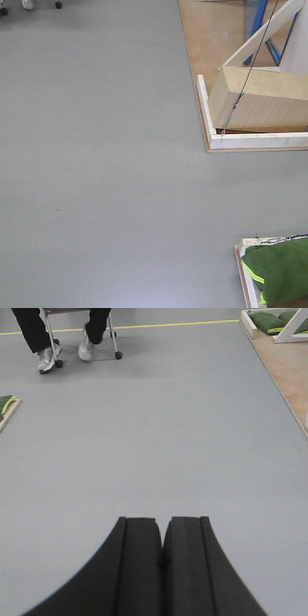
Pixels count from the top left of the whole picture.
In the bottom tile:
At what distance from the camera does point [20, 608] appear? Approx. 108.0 cm
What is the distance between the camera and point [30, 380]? Approx. 246.3 cm
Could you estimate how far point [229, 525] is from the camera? Approx. 127.0 cm
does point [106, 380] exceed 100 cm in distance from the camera Yes
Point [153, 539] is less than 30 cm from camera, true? Yes
